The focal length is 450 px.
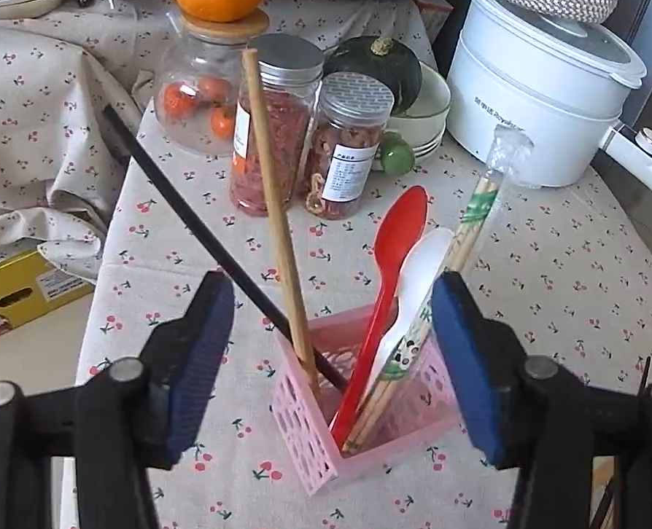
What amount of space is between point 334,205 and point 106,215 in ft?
1.127

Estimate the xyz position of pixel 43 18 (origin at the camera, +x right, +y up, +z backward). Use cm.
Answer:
(-33.1, 26.2, -38.1)

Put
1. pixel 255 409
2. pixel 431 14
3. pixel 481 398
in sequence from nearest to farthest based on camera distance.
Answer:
pixel 481 398 < pixel 255 409 < pixel 431 14

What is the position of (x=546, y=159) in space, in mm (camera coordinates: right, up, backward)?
(247, 108, -448)

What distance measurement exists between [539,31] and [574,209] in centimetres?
22.4

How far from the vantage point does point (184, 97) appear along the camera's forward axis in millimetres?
397

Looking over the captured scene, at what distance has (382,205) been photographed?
42.8 centimetres

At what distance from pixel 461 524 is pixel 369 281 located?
20.6cm

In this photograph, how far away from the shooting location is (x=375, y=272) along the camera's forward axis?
1.226ft

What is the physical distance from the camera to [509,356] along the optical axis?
0.279 feet

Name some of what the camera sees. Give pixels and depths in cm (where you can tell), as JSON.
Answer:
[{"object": "bamboo chopstick", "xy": [278, 215], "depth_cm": 15.2}, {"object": "white spoon", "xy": [417, 288], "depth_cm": 21.7}, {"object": "bench", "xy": [534, 266], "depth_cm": 41.3}, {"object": "thin black chopstick", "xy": [198, 222], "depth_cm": 15.5}, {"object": "pink holder", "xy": [317, 447]}]

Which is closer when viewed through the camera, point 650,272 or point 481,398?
point 481,398

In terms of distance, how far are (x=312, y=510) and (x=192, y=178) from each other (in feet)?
0.980

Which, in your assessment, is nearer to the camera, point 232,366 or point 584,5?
point 232,366

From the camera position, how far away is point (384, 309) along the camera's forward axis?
22.7cm

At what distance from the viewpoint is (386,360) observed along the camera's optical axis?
231mm

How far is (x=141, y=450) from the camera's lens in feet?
0.227

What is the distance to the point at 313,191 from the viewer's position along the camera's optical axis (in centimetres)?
38.5
